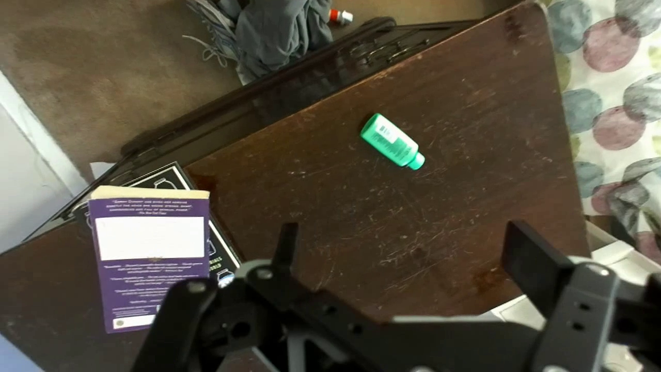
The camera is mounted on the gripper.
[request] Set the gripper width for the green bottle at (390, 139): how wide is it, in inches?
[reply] 1.6 inches
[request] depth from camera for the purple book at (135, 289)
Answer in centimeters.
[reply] 52.8 centimeters
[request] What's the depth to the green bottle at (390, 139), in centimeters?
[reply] 50.9 centimeters
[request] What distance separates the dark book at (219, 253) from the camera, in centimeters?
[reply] 54.6 centimeters
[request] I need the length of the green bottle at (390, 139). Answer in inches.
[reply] 3.4 inches
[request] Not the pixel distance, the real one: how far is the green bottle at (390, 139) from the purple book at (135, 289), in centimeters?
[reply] 40.9 centimeters
